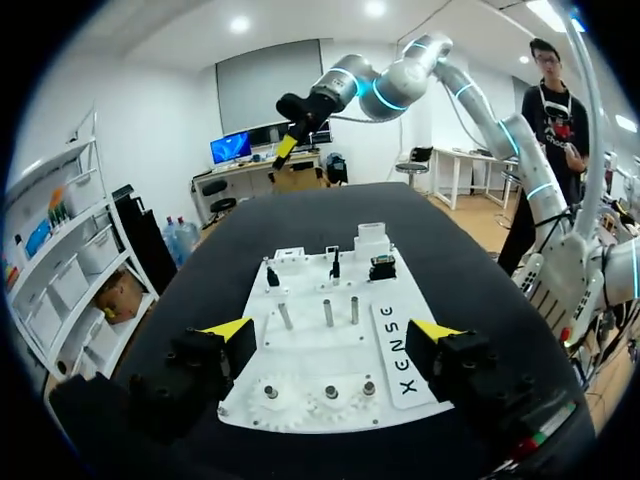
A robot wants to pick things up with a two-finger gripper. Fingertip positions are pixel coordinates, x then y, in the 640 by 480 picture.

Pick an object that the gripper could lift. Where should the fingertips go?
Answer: [[361, 278], [401, 272]]

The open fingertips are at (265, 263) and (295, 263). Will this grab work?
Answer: No

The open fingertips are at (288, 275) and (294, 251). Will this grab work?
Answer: Yes

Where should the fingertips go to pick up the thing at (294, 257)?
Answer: [[271, 263], [312, 259]]

